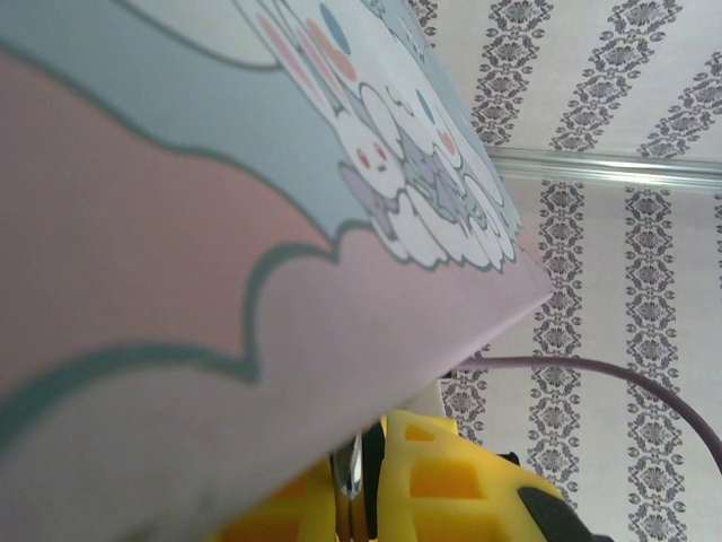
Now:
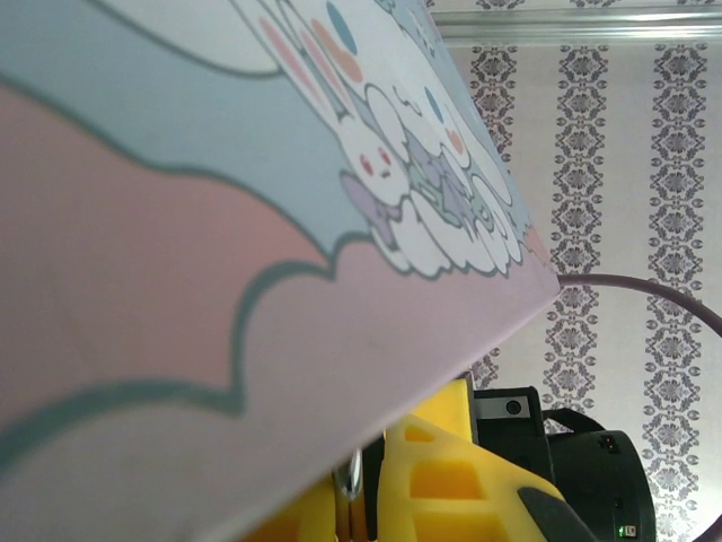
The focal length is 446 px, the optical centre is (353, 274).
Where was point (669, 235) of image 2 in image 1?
[646, 362]
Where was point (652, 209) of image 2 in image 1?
[629, 335]
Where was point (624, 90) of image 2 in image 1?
[599, 223]
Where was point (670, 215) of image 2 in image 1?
[646, 342]
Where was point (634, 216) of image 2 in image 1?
[612, 340]
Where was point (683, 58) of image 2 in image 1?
[649, 200]
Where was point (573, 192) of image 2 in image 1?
[554, 313]
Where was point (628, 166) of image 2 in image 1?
[605, 292]
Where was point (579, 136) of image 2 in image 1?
[559, 260]
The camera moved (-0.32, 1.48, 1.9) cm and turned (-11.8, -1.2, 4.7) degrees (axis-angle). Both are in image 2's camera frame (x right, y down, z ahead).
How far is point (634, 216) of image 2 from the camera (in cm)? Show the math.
Same point in image 1: (612, 340)
Lens distortion: small
Corrected for the turn = (612, 340) rotated by (11.8, 1.2, -4.7) degrees = (624, 226)
Shift in x = 624 − 634 = -10 px
Pixels from centre = 624 − 353 = 271 px
Depth = (focal length × move right − pixels from centre × move ahead) / shift = (446 × (-0.32) − 271 × 1.9) / (-10) = (-142.72 − 514.9) / (-10) = -657.62 / (-10) = 65.8 cm
